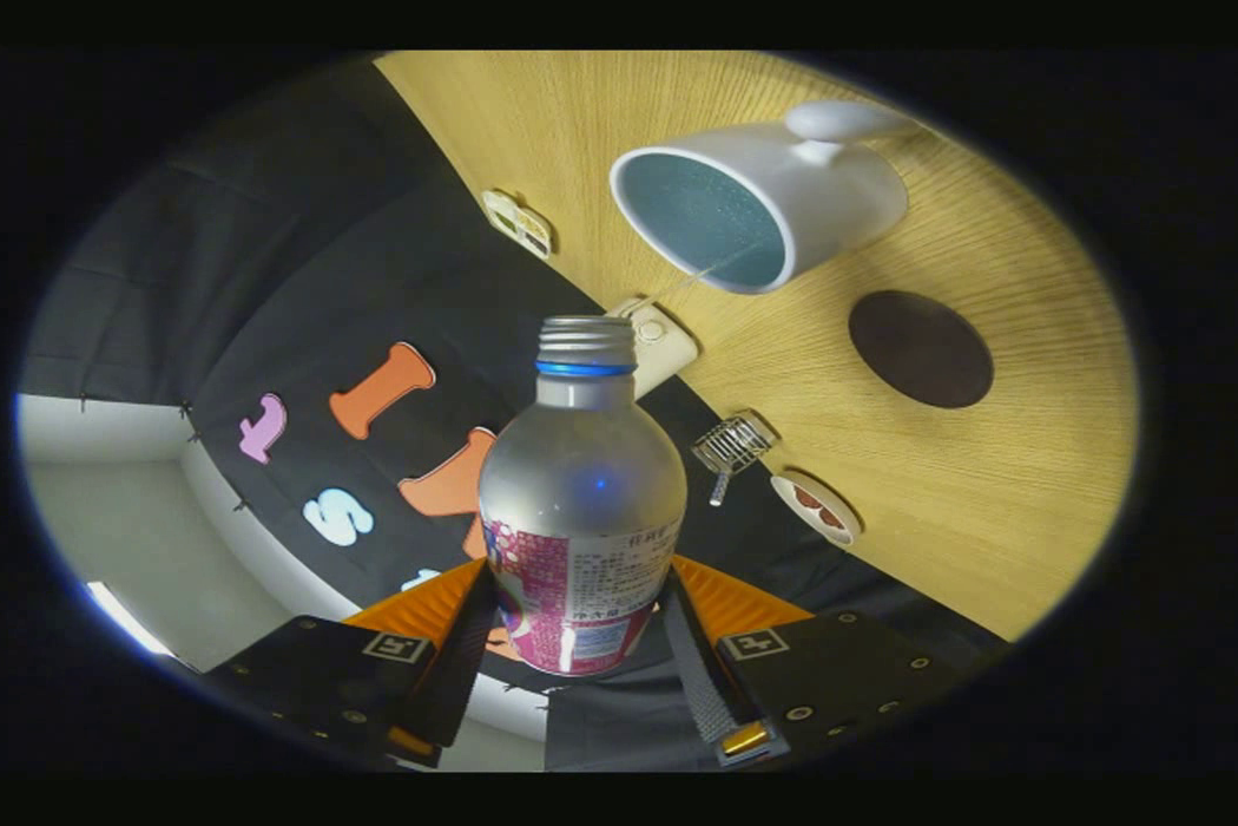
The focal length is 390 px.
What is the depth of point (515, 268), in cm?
74.7
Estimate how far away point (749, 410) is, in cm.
45.5
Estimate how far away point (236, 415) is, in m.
0.81
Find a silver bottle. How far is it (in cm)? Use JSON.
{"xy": [584, 474], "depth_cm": 9.5}
